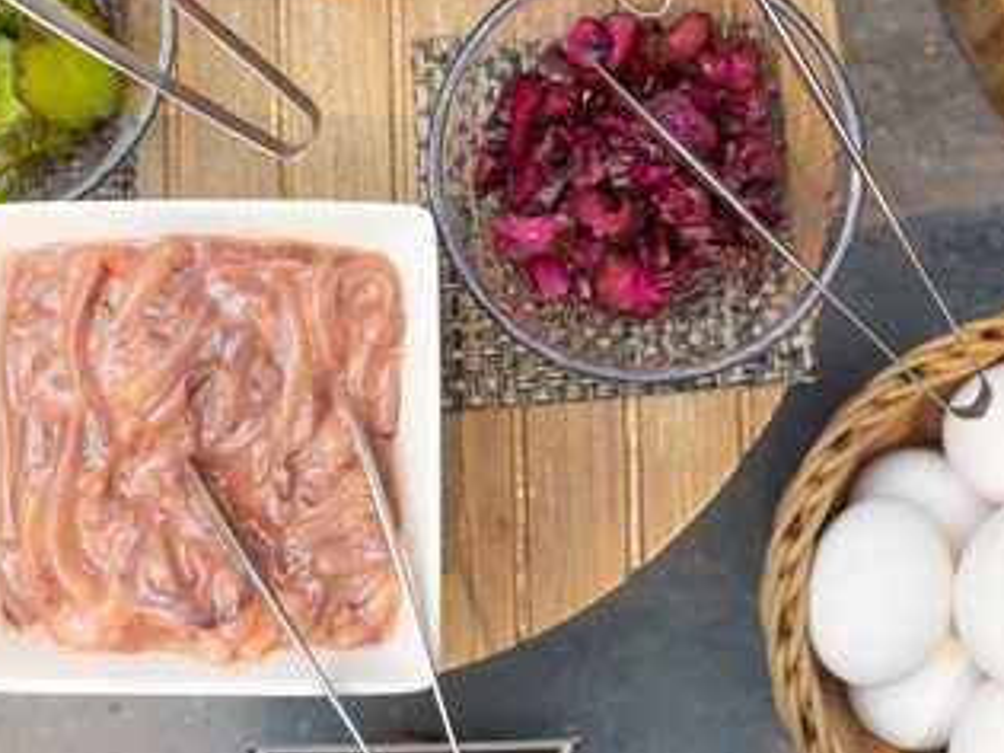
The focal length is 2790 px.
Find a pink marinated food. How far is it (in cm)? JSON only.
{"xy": [215, 403], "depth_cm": 80.5}
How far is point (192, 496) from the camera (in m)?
0.797
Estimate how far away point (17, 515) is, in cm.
80.1
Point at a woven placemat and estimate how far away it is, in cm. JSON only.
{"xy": [546, 381], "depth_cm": 86.4}
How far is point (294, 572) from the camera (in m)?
0.800
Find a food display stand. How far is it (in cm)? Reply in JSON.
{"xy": [349, 59], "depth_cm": 87.5}
